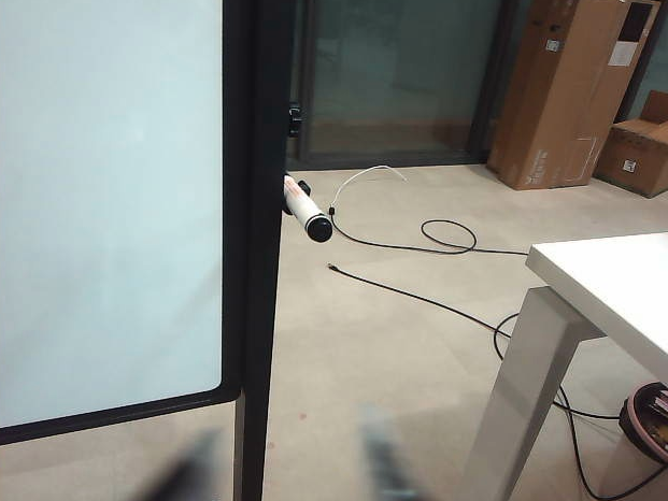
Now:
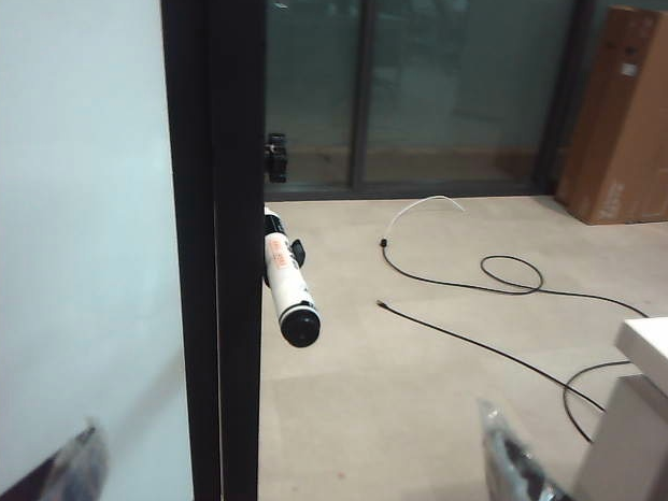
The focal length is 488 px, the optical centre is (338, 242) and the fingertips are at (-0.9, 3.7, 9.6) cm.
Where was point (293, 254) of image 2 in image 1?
[302, 189]
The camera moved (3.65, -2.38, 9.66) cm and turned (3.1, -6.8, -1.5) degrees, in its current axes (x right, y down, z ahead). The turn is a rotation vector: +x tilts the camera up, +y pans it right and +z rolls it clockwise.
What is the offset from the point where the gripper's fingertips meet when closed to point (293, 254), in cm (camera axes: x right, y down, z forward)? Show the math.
In image 1: (302, 189)
Lens distortion: small
Corrected for the turn = (302, 189) rotated by (-3.1, 6.8, 1.5) degrees = (361, 216)
Parallax in x = 361 - 293 = 68 px
Pixels from centre = 361 - 338 = 23 px
Depth = (focal length * move right - pixels from centre * move ahead) / parallax = (488 * 3.65 - 23 * 9.66) / 68 = (1781.2 - 222.18) / 68 = 1559.02 / 68 = 22.9 cm
Right of the camera = (x - centre x) * depth / focal length = (293 - 338) * 22.9 / 488 = -2.1 cm
Down from the camera = (y - centre y) * depth / focal length = (254 - 242) * 22.9 / 488 = 0.6 cm
Offset = (right, down, depth) - fingertips = (-2.1, 0.6, 22.9) - (-0.9, 3.7, 9.6) = (-1.2, -3.1, 13.3) cm
Would closing now pinch that exact spot? no
